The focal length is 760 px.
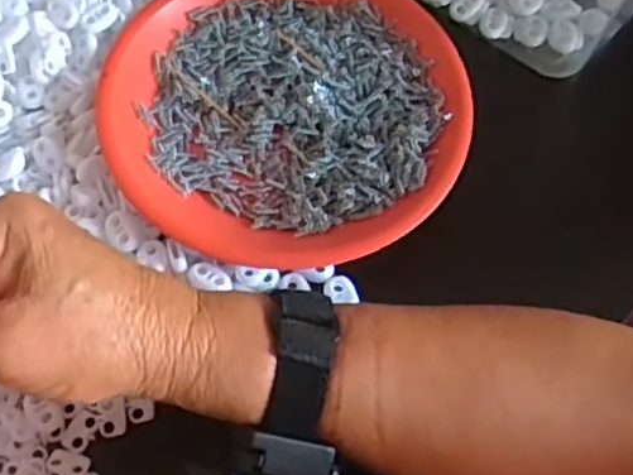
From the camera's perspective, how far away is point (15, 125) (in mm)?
406

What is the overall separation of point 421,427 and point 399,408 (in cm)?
1.0

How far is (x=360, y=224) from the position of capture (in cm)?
38.6

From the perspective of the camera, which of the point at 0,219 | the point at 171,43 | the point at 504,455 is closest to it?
the point at 0,219

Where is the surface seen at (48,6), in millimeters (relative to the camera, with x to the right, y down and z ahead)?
(-154, -132, 418)

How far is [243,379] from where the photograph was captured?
0.924 feet

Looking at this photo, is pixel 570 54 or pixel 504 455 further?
pixel 570 54

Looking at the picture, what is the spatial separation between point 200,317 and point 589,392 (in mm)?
143

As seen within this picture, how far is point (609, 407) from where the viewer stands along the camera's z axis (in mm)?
288

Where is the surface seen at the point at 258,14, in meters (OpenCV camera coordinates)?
(-0.034, -0.131, 0.439)

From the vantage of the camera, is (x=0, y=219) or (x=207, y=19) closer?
(x=0, y=219)

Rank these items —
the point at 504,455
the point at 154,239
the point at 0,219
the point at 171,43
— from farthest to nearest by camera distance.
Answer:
the point at 171,43 > the point at 154,239 > the point at 504,455 > the point at 0,219

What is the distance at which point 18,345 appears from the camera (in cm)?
25.3

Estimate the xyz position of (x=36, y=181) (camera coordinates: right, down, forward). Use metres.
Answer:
(-0.150, -0.030, 0.395)

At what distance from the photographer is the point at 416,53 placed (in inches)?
16.77

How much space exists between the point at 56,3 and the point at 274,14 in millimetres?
127

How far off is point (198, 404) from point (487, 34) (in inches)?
11.36

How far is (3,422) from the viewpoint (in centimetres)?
34.2

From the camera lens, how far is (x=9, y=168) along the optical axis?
0.390 meters

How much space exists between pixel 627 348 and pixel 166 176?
0.228 metres

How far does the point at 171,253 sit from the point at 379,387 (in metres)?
0.134

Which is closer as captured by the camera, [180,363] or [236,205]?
[180,363]

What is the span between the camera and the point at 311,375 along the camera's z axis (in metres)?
0.285
